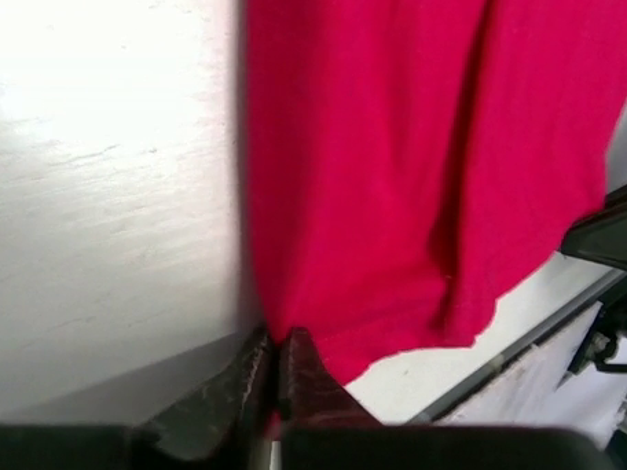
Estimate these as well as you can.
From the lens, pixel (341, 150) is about 130 millimetres away.
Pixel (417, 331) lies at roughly 188 millimetres from the camera.
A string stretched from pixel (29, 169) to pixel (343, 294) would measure 92 millimetres.
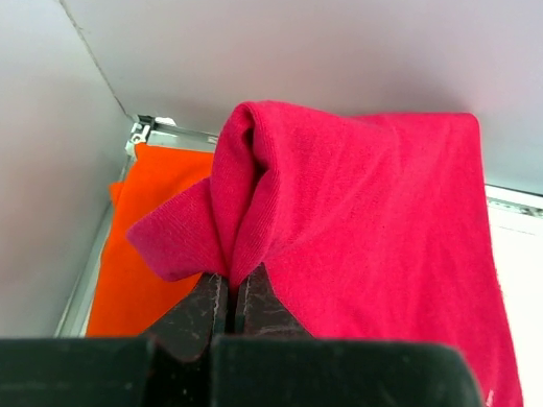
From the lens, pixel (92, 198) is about 321 millimetres away.
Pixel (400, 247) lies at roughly 226 millimetres from the camera.
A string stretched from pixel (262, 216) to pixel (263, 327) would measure 38 millimetres.
